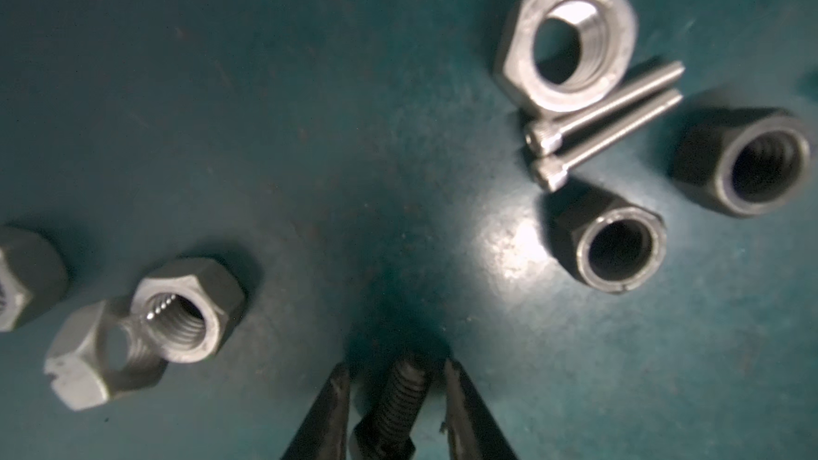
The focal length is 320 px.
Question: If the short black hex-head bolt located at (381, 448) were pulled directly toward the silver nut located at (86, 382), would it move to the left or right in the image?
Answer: left

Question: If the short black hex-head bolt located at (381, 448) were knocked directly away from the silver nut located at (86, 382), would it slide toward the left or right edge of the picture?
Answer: right

